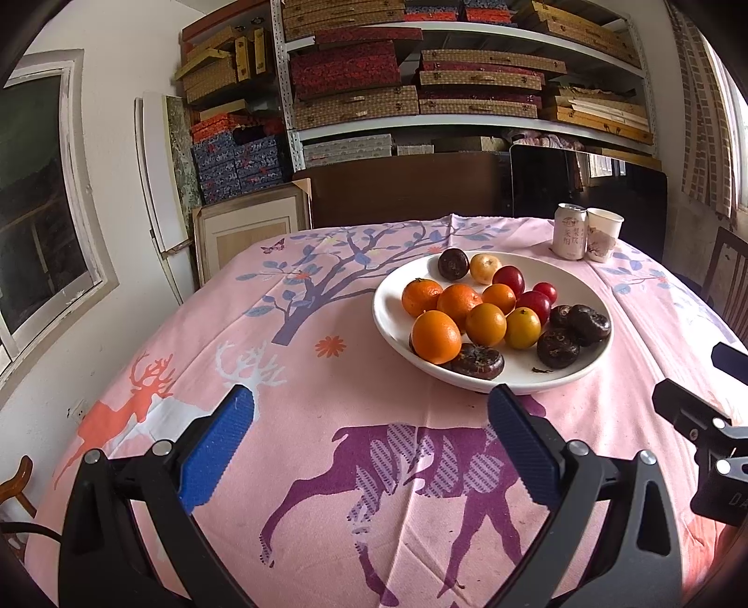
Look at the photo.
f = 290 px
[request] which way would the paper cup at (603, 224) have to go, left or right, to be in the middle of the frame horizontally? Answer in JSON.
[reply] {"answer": "left"}
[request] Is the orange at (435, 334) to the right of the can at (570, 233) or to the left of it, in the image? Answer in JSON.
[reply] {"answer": "left"}
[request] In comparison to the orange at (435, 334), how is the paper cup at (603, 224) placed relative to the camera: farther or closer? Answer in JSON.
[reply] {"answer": "farther"}
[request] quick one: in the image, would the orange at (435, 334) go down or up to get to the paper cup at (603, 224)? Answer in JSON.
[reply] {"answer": "up"}
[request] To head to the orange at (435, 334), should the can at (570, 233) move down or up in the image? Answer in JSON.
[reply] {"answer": "down"}
